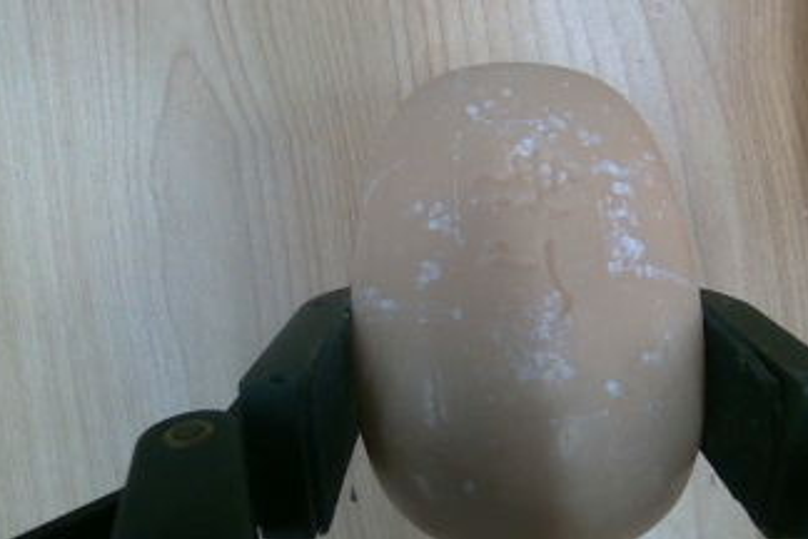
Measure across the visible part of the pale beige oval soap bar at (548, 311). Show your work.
True size ≈ 5.1 cm
Edge pixels: (355, 311), (699, 311)
Size in pixels = 699 − 355 = 344 px
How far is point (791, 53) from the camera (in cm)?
13.1
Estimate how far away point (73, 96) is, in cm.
13.1
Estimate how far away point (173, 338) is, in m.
0.133
